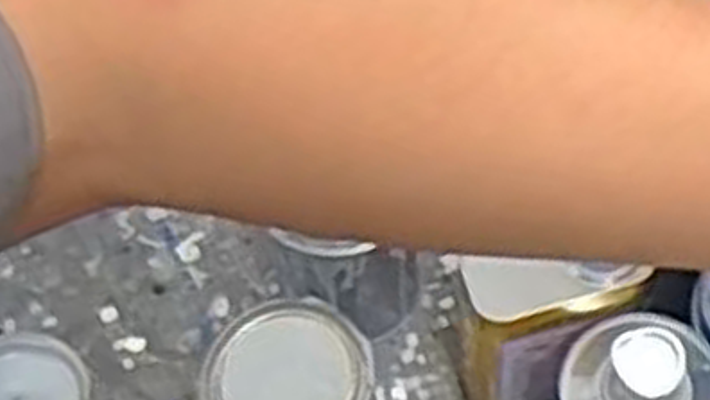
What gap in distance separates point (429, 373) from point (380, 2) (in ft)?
2.360

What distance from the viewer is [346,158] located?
0.294 meters

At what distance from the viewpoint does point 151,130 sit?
29.4 centimetres

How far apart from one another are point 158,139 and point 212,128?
0.012 m

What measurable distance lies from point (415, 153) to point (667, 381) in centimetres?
51.6

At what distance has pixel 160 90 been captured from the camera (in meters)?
0.289

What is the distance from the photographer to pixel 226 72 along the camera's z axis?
28.6 cm

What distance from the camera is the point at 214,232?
1.058 metres

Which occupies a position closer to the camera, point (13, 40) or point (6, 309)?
point (13, 40)

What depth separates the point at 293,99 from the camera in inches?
11.32

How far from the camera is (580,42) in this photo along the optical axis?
0.911ft

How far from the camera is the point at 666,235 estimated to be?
290 mm

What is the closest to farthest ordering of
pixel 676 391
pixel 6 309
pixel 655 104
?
1. pixel 655 104
2. pixel 676 391
3. pixel 6 309

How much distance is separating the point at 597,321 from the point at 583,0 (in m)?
0.571

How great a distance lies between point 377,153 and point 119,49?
58 millimetres

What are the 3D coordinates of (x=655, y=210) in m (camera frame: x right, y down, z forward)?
(0.064, 0.002, 0.284)

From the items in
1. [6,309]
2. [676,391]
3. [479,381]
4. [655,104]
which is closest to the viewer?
[655,104]

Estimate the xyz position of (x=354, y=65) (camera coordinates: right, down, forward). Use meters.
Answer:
(0.000, -0.028, 0.283)

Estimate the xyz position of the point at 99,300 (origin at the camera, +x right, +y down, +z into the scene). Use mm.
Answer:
(-192, 76, 1044)

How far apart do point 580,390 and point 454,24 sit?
0.576 metres

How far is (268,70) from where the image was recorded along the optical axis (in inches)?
11.22

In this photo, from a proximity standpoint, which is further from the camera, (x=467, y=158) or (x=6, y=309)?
(x=6, y=309)

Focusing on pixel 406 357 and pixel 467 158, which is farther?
pixel 406 357
